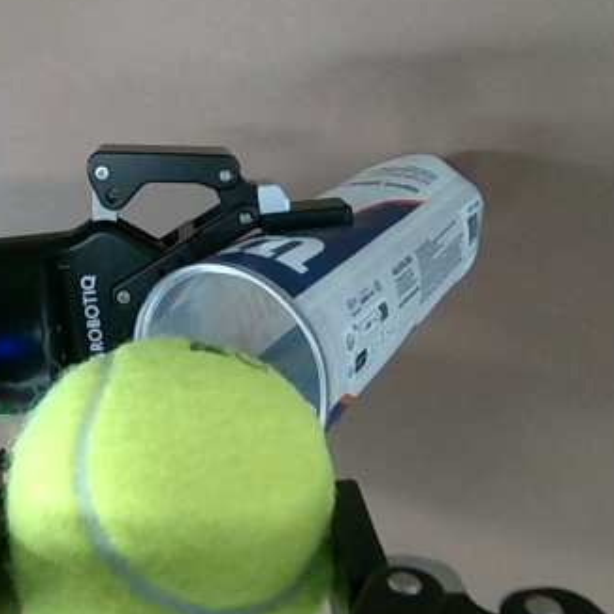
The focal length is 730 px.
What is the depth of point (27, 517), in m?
0.122
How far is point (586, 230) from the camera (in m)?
0.351
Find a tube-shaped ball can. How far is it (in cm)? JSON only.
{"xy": [373, 272], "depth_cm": 26.2}
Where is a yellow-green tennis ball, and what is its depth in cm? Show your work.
Pixel: (166, 507)
Opposite edges: (6, 516), (332, 516)
Size in pixels = 332 - 6 = 326 px
True size ≈ 5.7 cm
Distance = focal length × true size / size in pixels = 730 × 5.7 / 326 = 12.8 cm
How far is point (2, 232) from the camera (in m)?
0.622
